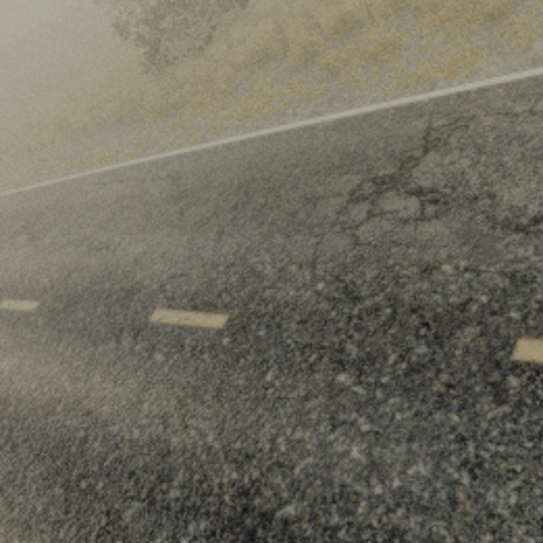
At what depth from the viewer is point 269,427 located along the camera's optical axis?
6.09 m

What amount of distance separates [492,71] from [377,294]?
3.59 metres

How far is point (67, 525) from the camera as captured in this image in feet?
23.4

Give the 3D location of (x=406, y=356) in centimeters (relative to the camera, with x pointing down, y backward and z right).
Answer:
(65, -554, 111)

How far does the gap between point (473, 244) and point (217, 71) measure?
9.75 m

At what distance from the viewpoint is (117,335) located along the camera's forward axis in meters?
8.92

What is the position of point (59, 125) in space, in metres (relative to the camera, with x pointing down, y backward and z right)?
(-4.70, -21.03, -6.63)

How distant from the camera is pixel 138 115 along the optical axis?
15668mm

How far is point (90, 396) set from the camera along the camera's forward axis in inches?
330

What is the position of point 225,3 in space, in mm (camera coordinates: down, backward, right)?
(-7745, -18223, -1316)

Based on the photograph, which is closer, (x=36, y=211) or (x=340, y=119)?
(x=340, y=119)

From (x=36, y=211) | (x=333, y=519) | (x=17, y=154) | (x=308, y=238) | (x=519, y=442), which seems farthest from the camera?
(x=17, y=154)

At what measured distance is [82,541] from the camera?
6.83 m

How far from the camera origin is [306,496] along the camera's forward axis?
5374mm

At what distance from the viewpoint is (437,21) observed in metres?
9.62

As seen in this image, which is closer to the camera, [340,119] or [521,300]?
[521,300]

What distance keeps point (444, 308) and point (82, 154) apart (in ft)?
45.3

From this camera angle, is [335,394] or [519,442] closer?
[519,442]

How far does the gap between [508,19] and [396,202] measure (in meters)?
3.65

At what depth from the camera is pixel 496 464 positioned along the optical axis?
4.50 metres

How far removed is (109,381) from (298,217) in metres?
2.92

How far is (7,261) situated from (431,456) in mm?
11288

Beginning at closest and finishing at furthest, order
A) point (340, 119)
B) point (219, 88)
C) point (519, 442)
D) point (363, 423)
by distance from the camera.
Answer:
point (519, 442) → point (363, 423) → point (340, 119) → point (219, 88)
